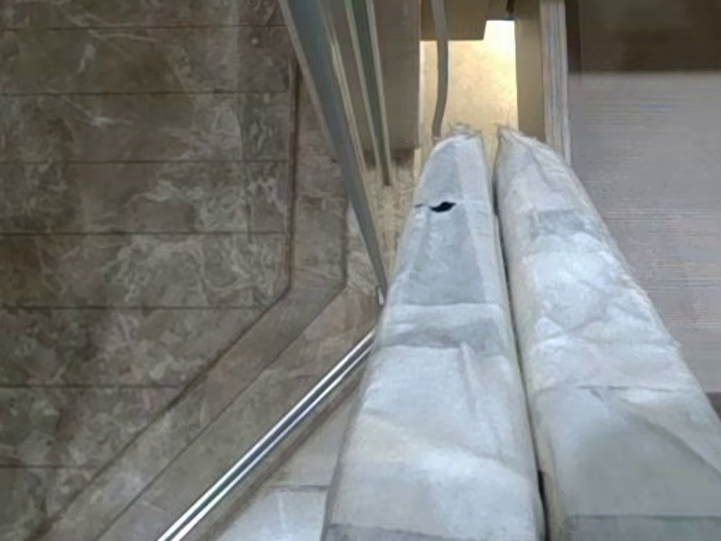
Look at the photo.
Query: Looking at this photo, what's the depth of the point at (197,126)?
Result: about 994 mm
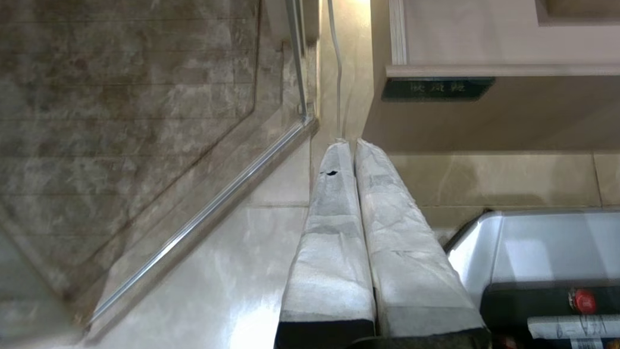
Query: Looking at this photo, what's the depth of the point at (615,281)?
Result: about 494 mm
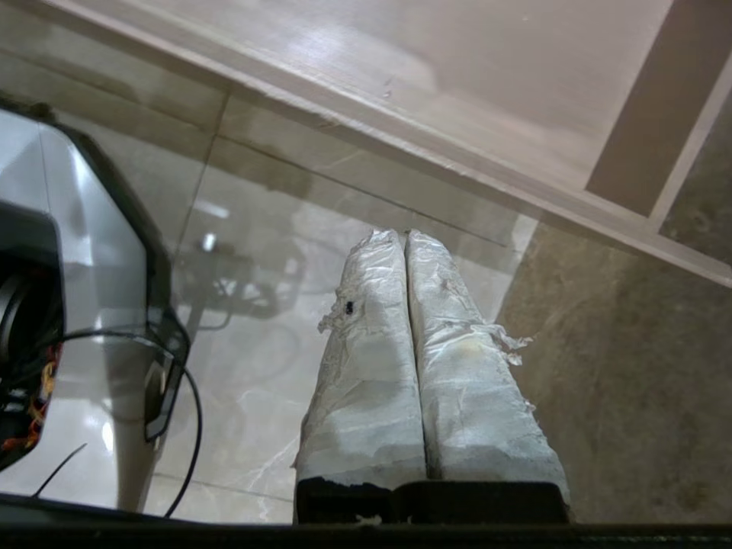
Query: Looking at this photo, what's the depth of the point at (250,390)?
Result: about 855 mm
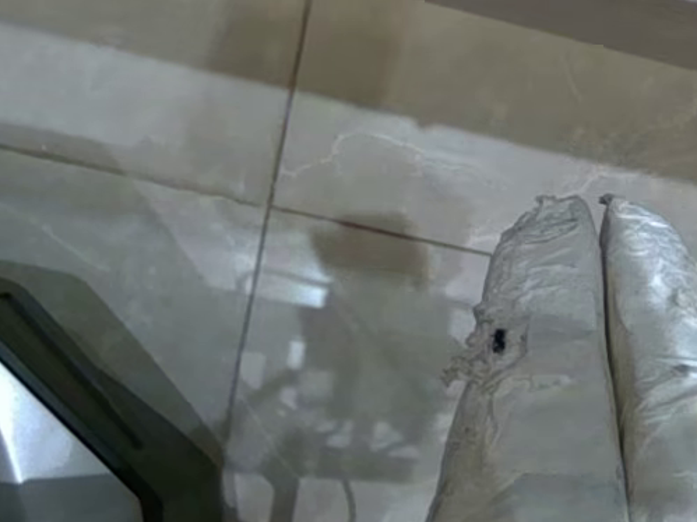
Query: Looking at this photo, what's the depth of the point at (30,78)?
Result: about 728 mm
